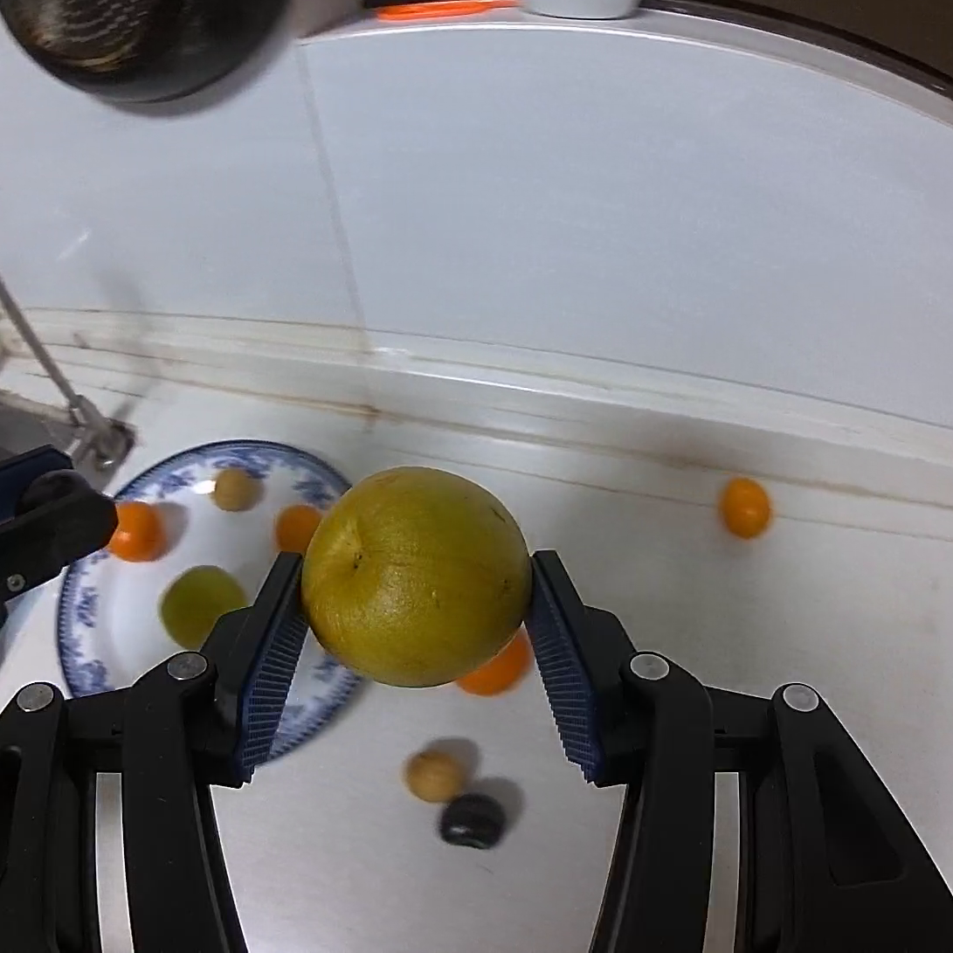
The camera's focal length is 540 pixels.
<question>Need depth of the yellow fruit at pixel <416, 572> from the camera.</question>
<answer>9.5 centimeters.</answer>
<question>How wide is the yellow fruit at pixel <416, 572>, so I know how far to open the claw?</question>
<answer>4.5 centimeters.</answer>
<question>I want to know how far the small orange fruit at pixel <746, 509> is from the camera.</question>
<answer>26.2 centimeters.</answer>
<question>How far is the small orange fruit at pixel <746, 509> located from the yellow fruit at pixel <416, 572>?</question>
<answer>25.2 centimeters.</answer>
